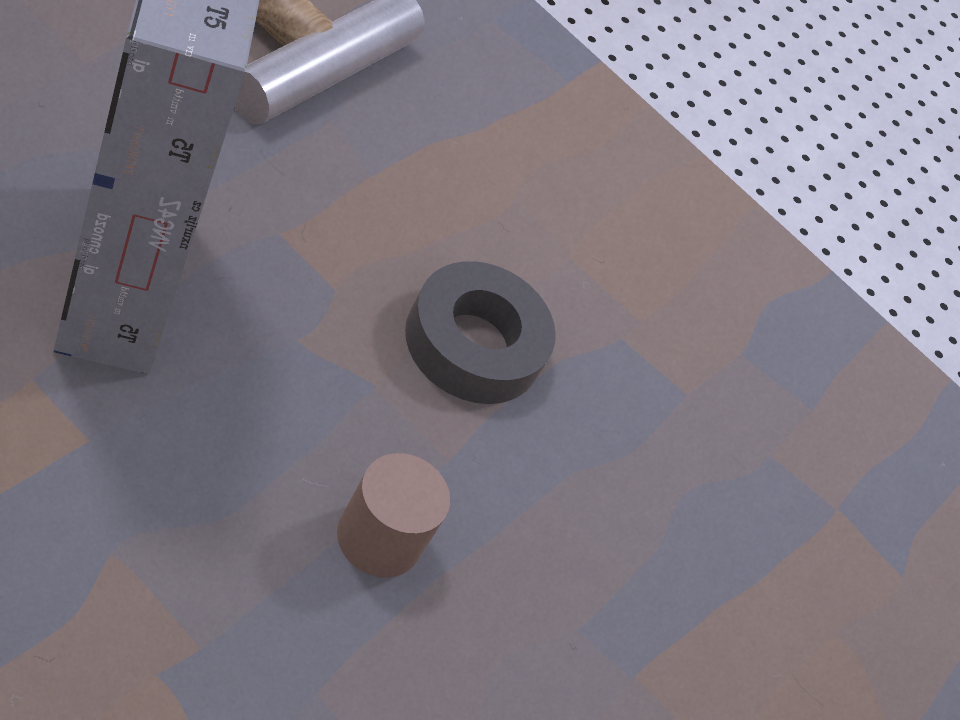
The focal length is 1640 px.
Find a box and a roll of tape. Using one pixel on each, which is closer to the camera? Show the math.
Box: at (153, 175), depth: about 57.4 cm
Roll of tape: at (471, 360), depth: about 70.4 cm
Comparison: 57.4 < 70.4
Closer: box
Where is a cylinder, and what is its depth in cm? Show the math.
Location: (393, 515)
Edge pixels: (363, 570), (424, 460)
Size in pixels = sqrt((424 - 363)^2 + (570 - 460)^2) = 126 px
Real size: about 5.0 cm
Distance = focal length * real size / size in pixels = 1640 * 5.0 / 126 = 65.1 cm
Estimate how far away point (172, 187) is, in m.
0.58
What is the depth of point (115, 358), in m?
0.66
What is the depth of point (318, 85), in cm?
77.3
